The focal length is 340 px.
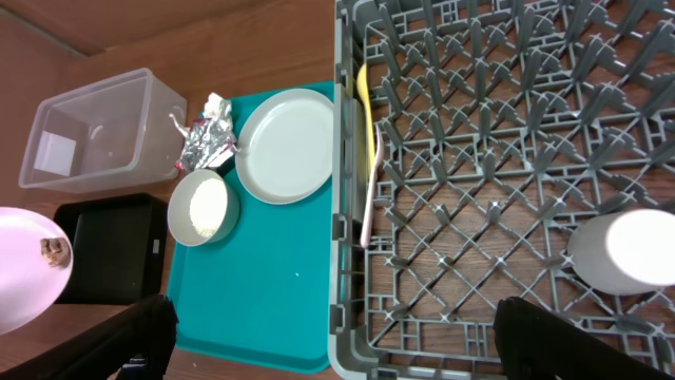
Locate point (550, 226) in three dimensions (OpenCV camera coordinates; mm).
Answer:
(234, 42, 369)

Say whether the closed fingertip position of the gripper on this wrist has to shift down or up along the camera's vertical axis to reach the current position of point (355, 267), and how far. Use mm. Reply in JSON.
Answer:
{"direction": "down", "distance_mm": 60}

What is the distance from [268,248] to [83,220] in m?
0.459

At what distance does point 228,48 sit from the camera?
26.12 inches

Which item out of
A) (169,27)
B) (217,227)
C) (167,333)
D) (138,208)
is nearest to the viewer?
(167,333)

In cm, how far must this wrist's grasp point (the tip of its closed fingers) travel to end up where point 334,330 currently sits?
27.6

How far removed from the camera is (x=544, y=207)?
360 millimetres

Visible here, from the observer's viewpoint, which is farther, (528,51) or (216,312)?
(216,312)

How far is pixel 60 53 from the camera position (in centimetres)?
89.4

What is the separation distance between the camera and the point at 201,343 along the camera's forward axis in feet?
1.686

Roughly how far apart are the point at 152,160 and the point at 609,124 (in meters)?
0.634

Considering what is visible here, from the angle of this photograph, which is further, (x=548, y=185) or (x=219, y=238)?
(x=219, y=238)

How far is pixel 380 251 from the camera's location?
0.431m

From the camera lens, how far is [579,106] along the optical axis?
386 millimetres

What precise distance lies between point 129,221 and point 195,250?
7.17 inches

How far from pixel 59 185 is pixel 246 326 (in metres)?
0.455

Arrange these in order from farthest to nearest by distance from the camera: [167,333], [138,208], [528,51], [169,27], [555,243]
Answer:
[169,27], [138,208], [528,51], [555,243], [167,333]

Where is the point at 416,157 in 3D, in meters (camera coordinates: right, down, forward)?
(0.105, -0.039, 0.441)

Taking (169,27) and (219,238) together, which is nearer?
(219,238)

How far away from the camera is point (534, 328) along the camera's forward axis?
7.7 centimetres

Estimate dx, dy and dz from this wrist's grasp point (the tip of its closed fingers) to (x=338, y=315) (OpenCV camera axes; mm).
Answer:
(4, 97, 260)

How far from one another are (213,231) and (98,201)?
281mm

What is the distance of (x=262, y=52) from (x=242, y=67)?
4.7 cm

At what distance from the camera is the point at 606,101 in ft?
1.209

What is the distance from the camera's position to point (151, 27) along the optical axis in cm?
76.5

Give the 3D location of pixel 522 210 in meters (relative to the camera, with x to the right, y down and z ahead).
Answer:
(0.214, 0.026, 0.388)

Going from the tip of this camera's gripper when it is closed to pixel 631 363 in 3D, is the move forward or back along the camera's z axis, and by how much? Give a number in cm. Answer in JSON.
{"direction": "back", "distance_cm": 3.6}
